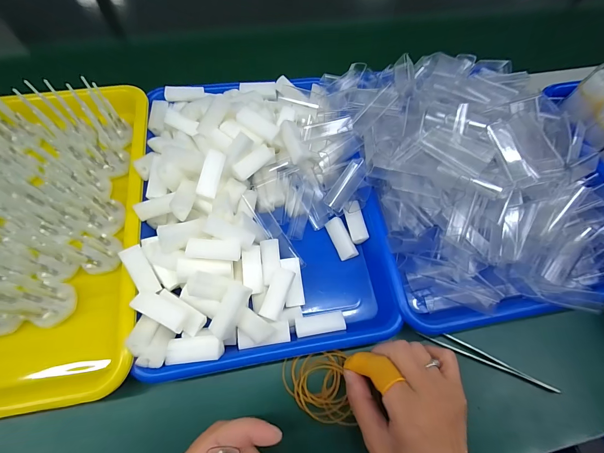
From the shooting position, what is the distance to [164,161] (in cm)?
27.6

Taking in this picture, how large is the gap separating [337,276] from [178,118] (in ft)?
0.813

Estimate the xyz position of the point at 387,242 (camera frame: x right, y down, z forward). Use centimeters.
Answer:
(8.5, 1.6, 29.3)

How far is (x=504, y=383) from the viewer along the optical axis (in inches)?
11.05

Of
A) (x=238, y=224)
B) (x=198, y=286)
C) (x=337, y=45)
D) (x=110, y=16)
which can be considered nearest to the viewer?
(x=198, y=286)

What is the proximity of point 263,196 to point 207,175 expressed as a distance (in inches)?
2.53

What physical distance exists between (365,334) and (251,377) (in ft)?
0.372

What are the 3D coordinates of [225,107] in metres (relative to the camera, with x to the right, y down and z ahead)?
(-0.080, -0.125, 0.309)

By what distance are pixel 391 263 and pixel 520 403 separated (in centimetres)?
17.8

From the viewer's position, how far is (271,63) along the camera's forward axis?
189.9 cm

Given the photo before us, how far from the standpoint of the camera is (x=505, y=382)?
0.921 ft

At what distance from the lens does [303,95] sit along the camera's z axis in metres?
0.373

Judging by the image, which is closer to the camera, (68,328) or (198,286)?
(198,286)

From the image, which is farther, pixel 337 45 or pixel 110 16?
pixel 337 45

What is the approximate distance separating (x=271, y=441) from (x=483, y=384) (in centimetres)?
21.4

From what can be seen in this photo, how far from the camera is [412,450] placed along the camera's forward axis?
0.199 m

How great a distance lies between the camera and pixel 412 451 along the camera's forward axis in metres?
0.200

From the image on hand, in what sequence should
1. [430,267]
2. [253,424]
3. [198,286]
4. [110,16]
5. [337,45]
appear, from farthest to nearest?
[337,45] → [110,16] → [430,267] → [198,286] → [253,424]

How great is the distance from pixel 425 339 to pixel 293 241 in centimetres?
16.3

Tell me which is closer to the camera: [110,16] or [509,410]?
[509,410]

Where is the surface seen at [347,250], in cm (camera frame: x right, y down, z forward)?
(4.8, 2.5, 30.9)

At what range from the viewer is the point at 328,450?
24.9 cm

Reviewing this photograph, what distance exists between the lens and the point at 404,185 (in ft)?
1.018
